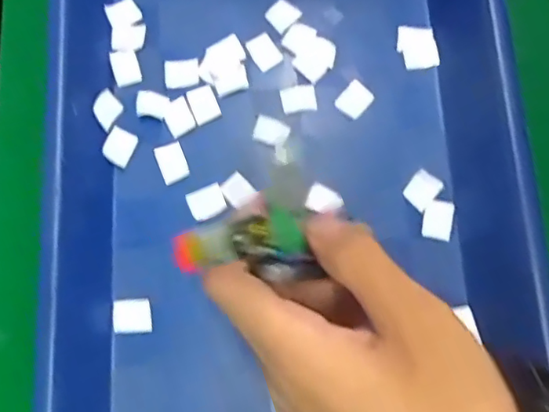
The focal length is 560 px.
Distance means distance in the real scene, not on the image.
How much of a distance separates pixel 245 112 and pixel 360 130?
6.7 cm

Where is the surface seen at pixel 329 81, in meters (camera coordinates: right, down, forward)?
(0.032, -0.074, 0.333)

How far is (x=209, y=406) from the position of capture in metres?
0.296

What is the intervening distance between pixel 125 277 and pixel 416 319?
172 mm

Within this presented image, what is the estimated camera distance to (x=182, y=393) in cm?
29.6

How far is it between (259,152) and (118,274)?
10.5 cm

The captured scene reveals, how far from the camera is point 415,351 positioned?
18.9 cm

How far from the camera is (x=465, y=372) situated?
189 mm

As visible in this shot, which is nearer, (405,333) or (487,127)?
(405,333)

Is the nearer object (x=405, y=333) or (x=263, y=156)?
(x=405, y=333)

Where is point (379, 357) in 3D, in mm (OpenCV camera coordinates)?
(33, 48, 187)

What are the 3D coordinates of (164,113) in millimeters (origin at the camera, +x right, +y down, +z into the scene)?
(-65, -54, 322)

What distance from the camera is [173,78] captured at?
0.329 m

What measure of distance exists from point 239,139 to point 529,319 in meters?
0.183

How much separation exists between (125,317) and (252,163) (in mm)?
111

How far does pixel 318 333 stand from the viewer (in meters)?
0.190

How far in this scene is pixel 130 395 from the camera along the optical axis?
0.955 ft

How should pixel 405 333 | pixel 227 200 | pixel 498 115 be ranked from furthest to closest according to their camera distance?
1. pixel 498 115
2. pixel 227 200
3. pixel 405 333

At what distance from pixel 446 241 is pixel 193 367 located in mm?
155

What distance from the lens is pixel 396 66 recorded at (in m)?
0.338

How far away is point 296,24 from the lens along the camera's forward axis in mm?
338

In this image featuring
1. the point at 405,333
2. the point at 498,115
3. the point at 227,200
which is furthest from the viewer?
the point at 498,115
